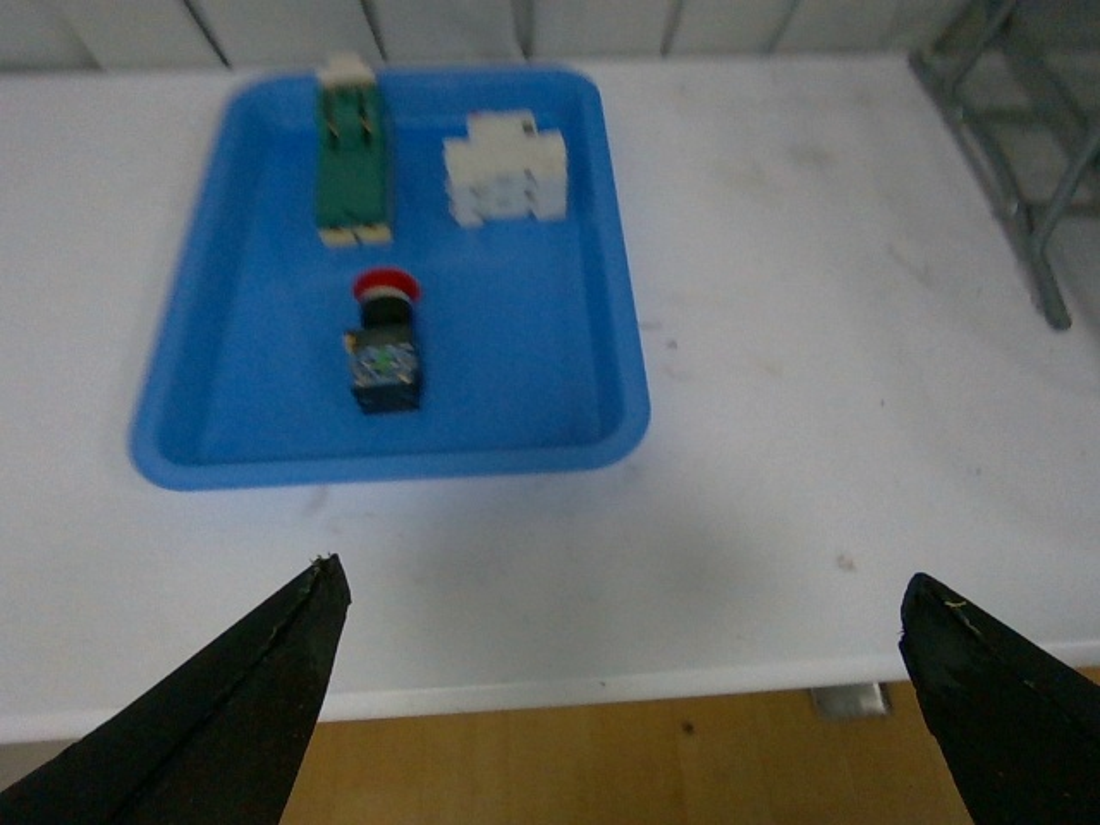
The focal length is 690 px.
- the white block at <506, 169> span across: 73 mm.
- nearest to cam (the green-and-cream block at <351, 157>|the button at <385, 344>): The button.
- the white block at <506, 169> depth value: 412 mm.
